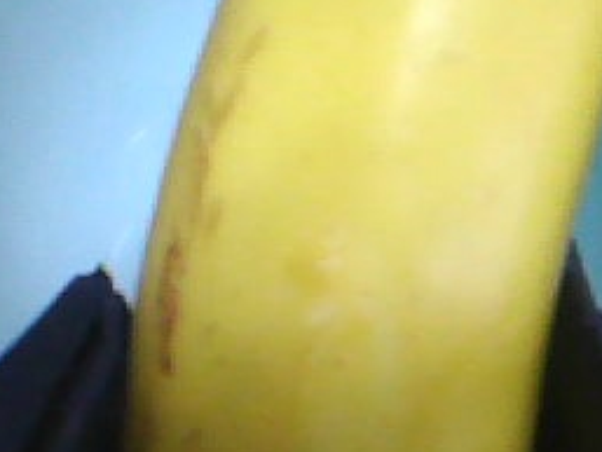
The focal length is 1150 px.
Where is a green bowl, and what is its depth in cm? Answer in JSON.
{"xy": [64, 38], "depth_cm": 31.2}
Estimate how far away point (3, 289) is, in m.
0.262
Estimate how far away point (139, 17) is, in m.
0.334
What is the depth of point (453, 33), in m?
0.098
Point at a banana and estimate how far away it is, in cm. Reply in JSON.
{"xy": [378, 167], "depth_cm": 9.6}
